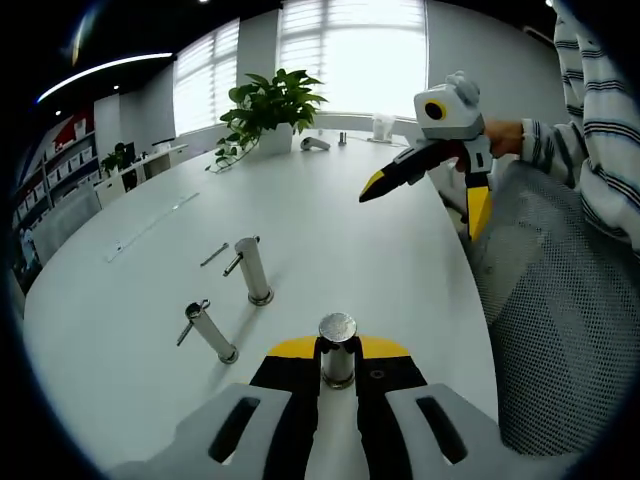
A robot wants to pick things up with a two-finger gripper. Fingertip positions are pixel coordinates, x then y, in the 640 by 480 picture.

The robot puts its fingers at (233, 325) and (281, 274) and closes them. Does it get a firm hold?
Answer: No

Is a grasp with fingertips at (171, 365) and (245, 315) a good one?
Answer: Yes

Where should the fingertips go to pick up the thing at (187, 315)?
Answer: [[186, 367], [228, 314]]

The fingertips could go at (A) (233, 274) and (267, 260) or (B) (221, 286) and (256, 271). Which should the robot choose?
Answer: A

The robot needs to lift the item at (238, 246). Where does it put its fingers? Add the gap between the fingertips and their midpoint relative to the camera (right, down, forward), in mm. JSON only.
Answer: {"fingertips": [[223, 269], [281, 282]], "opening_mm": 62, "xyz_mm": [-74, 27, 173]}

